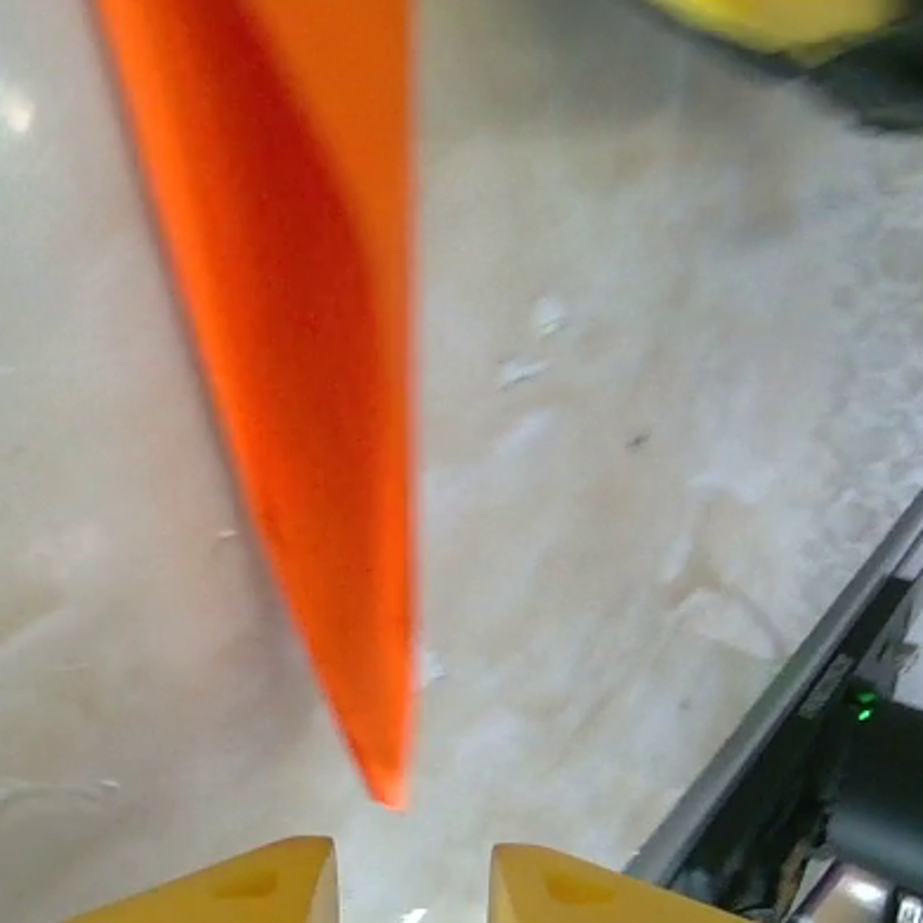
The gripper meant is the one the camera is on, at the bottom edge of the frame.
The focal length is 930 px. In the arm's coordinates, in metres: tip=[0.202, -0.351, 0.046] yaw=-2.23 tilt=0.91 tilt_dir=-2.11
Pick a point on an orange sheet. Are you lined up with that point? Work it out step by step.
Orange sheet: at (267, 90)
Where the gripper would land, going straight down: (214, 778)
Gap right in the image: about 0.007 m
Gap up in the image: about 0.075 m
Image right, in the arm's axes = (cos(yaw), sin(yaw)) = (cos(-2.23), sin(-2.23)) = (-0.612, -0.790)
Image up, in the arm's axes = (-sin(yaw), cos(yaw)) = (0.790, -0.612)
Move = gap right * image right + gap up * image up = 0.007 * (-0.612, -0.790) + 0.075 * (0.790, -0.612) = (0.055, -0.051) m
Goal = tip + move = (0.202, -0.351) + (0.055, -0.051) = (0.257, -0.402) m
Distance to move = sqrt(0.055^2 + (-0.051)^2) = 0.075 m
Lined up (within 0.02 m)? 0.075 >= 0.02, so no
